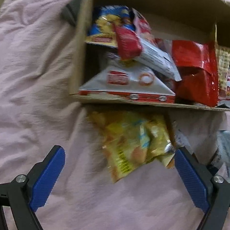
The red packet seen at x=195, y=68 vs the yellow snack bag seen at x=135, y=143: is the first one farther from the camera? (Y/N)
Y

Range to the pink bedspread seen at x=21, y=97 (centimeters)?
17.2 cm, roughly.

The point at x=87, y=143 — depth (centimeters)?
17.6 cm from the camera.

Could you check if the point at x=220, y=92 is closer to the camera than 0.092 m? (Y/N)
N

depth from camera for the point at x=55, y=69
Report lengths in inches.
Estimated at 8.1 in.

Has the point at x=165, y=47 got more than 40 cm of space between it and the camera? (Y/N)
N

